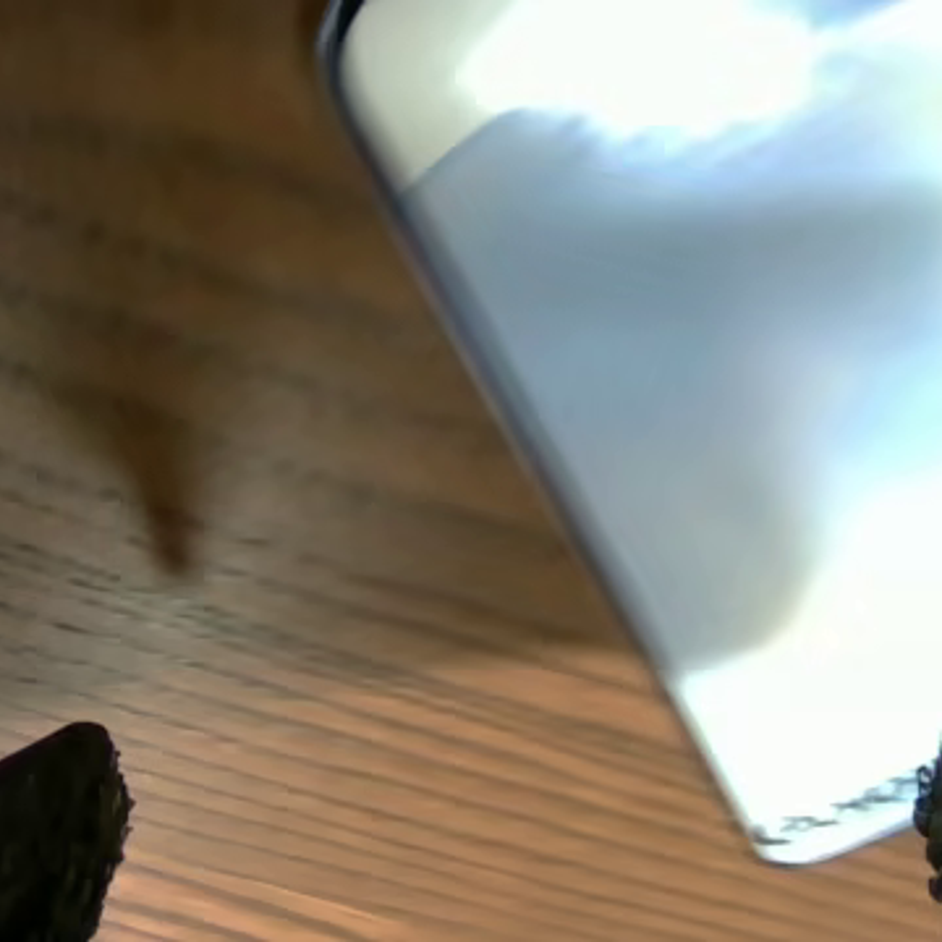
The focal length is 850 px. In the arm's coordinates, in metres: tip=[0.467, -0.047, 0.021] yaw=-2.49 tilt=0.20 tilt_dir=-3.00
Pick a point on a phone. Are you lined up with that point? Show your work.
Phone: at (786, 221)
Going straight down, the gripper lands at: (498, 606)
Error right in the picture ≈ 0.034 m
Error up in the picture ≈ 0.053 m
Picture right, in the arm's axes = (cos(yaw), sin(yaw)) = (cos(-2.49), sin(-2.49)) = (-0.795, -0.606)
Picture up, in the arm's axes = (-sin(yaw), cos(yaw)) = (0.606, -0.795)
Move = error right * picture right + error up * picture up = 0.034 * (-0.795, -0.606) + 0.053 * (0.606, -0.795) = (0.005, -0.063) m
Goal = tip + move = (0.467, -0.047) + (0.005, -0.063) = (0.472, -0.110) m
Length of the move = sqrt(0.005^2 + (-0.063)^2) = 0.063 m
Lined up (within 0.02 m)? 0.063 >= 0.02, so no
